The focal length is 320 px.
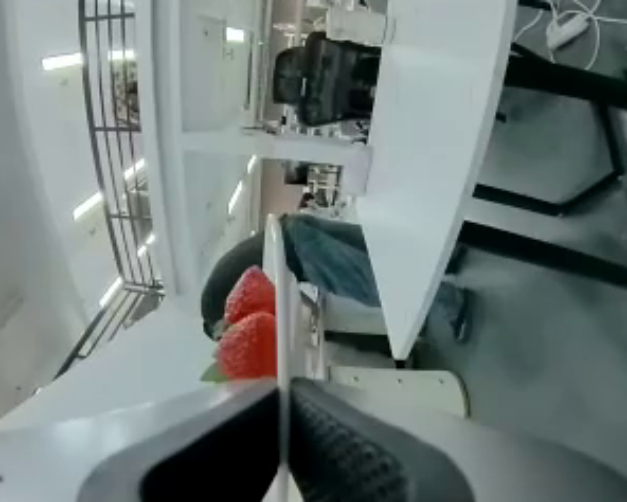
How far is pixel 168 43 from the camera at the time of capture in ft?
9.172

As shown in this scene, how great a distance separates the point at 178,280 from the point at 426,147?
15.308 ft

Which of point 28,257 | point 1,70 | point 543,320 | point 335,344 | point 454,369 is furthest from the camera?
point 28,257

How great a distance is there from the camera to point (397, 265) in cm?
64.0

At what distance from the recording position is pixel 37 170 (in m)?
3.788

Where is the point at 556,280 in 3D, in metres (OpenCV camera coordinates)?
(0.918, 0.123, 1.077)

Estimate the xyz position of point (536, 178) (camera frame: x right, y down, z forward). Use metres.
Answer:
(0.958, -0.291, 1.215)

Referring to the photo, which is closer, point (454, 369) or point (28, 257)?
point (454, 369)

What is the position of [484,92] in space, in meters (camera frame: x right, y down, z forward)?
(0.208, -0.186, 0.338)

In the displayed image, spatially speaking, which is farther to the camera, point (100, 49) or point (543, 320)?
point (100, 49)

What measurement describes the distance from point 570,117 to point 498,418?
126.3cm

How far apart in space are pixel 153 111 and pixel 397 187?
11.281 ft

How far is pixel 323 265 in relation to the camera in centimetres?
149.2

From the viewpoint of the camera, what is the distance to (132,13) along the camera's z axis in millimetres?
2715

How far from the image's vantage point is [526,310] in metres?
1.226

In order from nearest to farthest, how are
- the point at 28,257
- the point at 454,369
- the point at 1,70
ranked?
the point at 454,369
the point at 1,70
the point at 28,257

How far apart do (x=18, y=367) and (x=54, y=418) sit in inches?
196.38

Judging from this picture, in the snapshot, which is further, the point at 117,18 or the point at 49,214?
the point at 49,214

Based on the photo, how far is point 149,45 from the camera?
2720mm

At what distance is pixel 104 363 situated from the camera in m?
1.951

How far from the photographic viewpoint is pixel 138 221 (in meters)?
4.359

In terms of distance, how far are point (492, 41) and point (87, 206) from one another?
7.647 metres

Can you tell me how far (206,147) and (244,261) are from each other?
7.924 ft
